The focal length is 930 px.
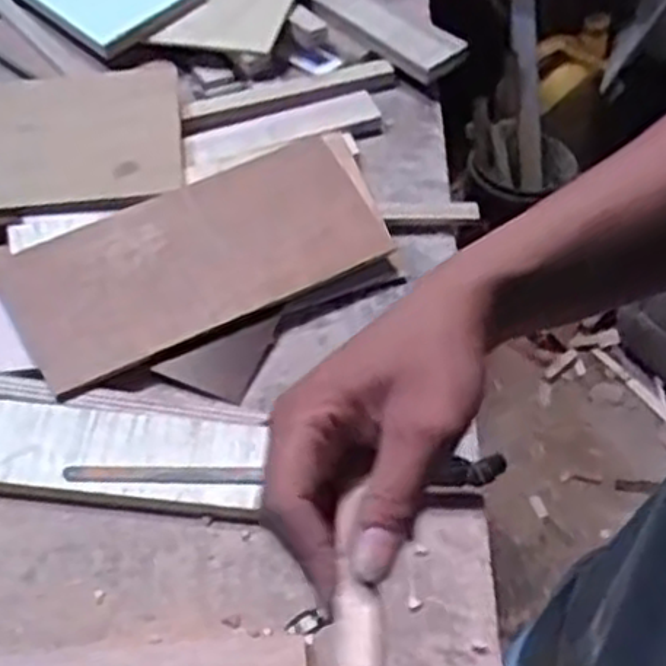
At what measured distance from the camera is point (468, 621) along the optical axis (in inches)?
24.88

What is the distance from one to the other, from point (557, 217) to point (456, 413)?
108 mm

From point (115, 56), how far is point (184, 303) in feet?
1.199

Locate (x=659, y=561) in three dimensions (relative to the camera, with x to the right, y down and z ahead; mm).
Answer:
(119, 84, 335)

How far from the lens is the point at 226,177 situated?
85.6cm

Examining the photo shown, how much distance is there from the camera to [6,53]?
107.1 centimetres

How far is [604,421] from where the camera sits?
1.684m

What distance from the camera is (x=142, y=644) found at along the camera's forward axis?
0.610 meters

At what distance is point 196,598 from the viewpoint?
639 mm

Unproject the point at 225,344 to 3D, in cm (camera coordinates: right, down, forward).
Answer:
(-9.0, 1.3, 78.0)

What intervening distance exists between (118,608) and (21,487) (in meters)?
0.127

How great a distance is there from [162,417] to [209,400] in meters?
0.045

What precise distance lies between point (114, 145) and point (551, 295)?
1.960 ft

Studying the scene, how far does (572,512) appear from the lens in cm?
158.6

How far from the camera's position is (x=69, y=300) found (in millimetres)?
764

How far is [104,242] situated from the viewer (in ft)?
2.624

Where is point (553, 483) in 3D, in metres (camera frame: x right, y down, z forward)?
(0.384, 0.267, 1.619)
